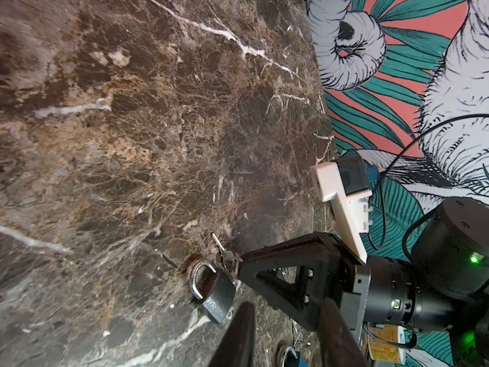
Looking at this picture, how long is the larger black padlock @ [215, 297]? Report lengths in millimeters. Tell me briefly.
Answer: In real life, the larger black padlock @ [215, 297] is about 49 mm long.
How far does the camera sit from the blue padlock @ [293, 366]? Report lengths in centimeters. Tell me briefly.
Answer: In this image, the depth of the blue padlock @ [293, 366] is roughly 31.0 cm.
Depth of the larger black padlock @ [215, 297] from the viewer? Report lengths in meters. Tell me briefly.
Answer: The estimated depth of the larger black padlock @ [215, 297] from the camera is 0.224 m.
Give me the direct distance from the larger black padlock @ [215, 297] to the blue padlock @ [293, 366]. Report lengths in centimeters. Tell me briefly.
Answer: Between the larger black padlock @ [215, 297] and the blue padlock @ [293, 366], the distance is 15.9 cm.
